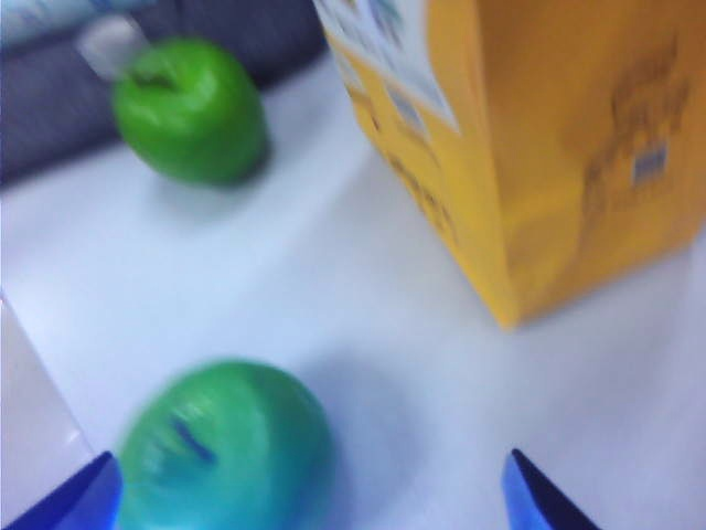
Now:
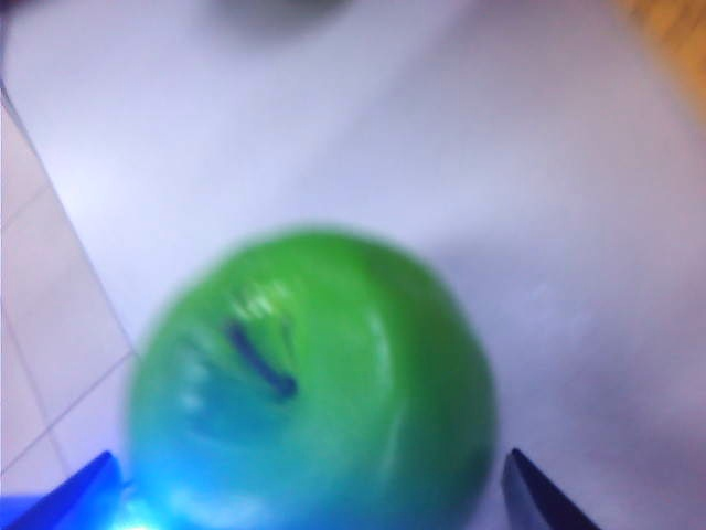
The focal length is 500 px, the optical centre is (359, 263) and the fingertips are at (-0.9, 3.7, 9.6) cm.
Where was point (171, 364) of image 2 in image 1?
[141, 450]
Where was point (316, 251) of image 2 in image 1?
[225, 374]
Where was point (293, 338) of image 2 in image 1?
[214, 428]
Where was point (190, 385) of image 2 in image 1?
[152, 461]
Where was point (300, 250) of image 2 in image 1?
[216, 374]
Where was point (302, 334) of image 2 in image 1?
[218, 425]
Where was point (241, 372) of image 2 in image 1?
[183, 450]
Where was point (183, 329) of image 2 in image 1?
[147, 429]
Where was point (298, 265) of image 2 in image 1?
[215, 384]
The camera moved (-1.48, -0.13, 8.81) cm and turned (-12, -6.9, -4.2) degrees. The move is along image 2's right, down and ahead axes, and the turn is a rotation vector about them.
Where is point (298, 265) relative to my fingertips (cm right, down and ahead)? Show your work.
Same point in image 1: (215, 384)
Lens distortion: small, but the point shifts too little to triangulate reliably
Depth ≈ 10.3 cm
Right of the camera = (x - centre x) · depth / focal length = (298 - 359) · 10.3 / 500 = -1.3 cm
Down from the camera = (y - centre y) · depth / focal length = (265 - 263) · 10.3 / 500 = 0.0 cm
Offset = (right, down, depth) - fingertips = (-1.3, 0.0, 10.3) - (-0.9, 3.7, 9.6) = (-0.4, -3.7, 0.7) cm
Between the fingers? no
